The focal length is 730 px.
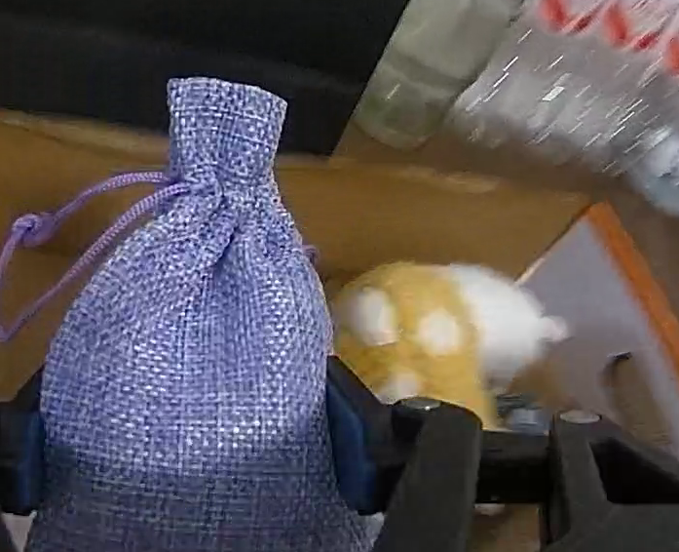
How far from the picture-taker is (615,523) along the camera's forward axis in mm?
74

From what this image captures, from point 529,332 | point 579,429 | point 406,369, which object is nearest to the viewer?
point 579,429

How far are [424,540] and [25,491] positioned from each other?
0.197 feet

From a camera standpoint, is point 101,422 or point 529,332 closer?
point 101,422

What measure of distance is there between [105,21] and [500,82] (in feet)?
0.911

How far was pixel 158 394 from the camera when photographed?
11.6 cm

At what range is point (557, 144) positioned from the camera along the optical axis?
0.566 metres

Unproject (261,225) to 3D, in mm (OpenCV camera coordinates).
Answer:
(-14, -9, 131)

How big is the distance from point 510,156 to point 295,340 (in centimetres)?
42.9

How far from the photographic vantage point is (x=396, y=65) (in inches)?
17.42

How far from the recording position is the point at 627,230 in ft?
1.733

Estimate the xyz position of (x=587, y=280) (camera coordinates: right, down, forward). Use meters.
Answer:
(0.133, 0.005, 0.374)

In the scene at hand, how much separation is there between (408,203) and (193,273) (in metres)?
0.221

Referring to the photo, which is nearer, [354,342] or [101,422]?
[101,422]

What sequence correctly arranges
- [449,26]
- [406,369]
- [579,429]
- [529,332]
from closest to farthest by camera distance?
[579,429] < [406,369] < [529,332] < [449,26]

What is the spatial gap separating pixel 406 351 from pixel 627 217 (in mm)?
341

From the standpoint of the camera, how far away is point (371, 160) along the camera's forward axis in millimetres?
456

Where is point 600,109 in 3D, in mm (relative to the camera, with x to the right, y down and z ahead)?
(207, -122, 535)

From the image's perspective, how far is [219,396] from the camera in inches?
4.64

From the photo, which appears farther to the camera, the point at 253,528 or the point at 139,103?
the point at 139,103

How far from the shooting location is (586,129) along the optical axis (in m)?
0.555

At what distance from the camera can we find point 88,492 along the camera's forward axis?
112 millimetres
